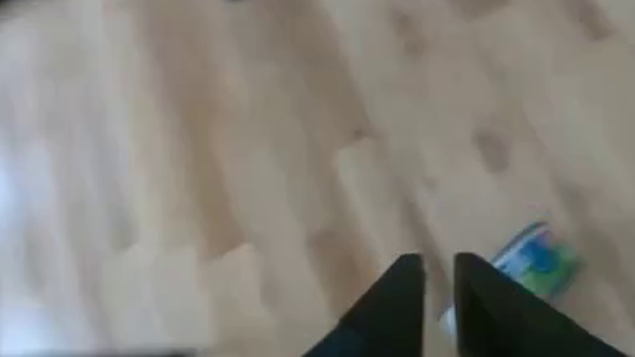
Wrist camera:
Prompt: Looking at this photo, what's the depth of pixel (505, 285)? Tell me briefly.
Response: Looks like 3 inches.

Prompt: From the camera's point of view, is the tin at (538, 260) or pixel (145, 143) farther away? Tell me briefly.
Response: Pixel (145, 143) is further away.

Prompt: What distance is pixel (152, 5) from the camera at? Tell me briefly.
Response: Roughly 21 inches.

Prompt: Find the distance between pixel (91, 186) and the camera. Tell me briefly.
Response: 20 inches or so.

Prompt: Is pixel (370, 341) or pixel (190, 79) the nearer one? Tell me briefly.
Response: Pixel (370, 341) is closer.

